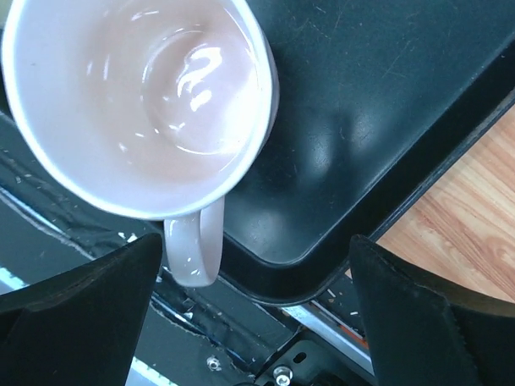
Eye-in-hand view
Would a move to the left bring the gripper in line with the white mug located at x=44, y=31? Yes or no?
yes

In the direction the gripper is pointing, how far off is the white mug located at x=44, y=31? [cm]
3.2cm

